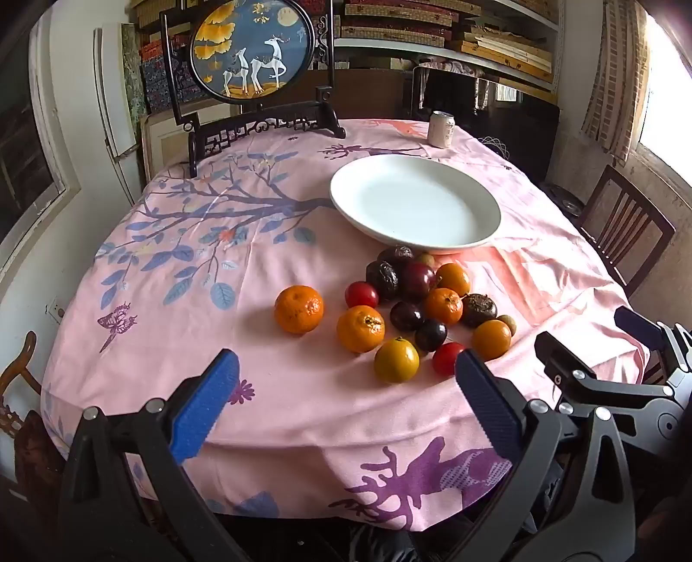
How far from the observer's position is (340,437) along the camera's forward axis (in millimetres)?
145

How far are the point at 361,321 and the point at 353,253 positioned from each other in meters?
0.119

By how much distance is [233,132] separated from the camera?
535mm

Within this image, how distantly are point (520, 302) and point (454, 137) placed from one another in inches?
23.40

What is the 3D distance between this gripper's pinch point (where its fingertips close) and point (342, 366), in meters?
0.096

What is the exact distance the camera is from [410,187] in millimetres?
415

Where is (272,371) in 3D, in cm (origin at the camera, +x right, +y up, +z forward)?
(-6.2, -8.2, 21.0)

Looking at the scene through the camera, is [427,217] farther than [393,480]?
Yes

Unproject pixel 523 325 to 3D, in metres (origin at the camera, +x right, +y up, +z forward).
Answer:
(0.196, -0.056, 0.242)

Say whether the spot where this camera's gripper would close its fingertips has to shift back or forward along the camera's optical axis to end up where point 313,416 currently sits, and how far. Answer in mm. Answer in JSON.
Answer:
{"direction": "forward", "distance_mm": 51}

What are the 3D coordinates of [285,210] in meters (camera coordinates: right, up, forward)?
(-0.088, 0.093, 0.373)

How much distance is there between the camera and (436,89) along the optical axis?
1.020 m

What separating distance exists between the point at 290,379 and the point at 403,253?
16.4 cm

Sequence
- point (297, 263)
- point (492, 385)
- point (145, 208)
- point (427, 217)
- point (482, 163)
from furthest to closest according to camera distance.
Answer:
point (482, 163) → point (145, 208) → point (427, 217) → point (297, 263) → point (492, 385)

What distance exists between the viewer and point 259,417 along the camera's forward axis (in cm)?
17.9

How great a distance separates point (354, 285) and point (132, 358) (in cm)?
24.7

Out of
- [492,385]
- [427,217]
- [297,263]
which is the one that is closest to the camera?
[492,385]

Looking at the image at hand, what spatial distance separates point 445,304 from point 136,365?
313mm

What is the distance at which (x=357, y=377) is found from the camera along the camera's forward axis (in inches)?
8.19

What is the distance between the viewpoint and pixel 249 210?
1.234 ft

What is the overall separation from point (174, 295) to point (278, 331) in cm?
14.0

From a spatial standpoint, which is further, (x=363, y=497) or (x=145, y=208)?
(x=145, y=208)

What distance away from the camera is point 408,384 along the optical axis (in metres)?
0.203

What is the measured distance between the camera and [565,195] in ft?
3.655

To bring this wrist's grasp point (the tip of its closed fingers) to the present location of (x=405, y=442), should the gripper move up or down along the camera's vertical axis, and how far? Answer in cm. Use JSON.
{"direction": "down", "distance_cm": 7.9}

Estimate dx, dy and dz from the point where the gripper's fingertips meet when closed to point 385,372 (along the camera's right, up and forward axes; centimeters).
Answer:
(3.0, -3.9, 6.1)
